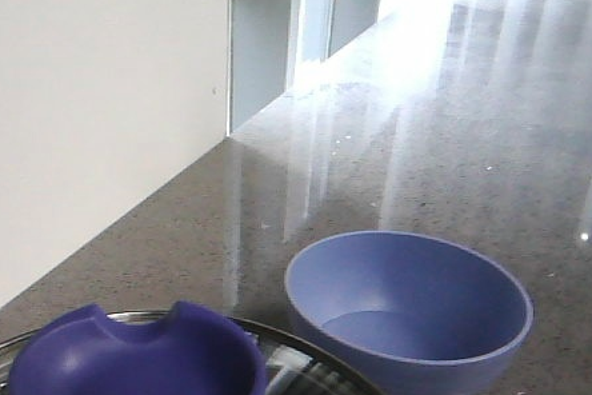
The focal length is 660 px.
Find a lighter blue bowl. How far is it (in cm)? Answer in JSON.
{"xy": [424, 314], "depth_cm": 48.0}
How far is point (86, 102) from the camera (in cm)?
53.3
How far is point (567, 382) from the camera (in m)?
0.440
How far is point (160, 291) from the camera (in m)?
0.525
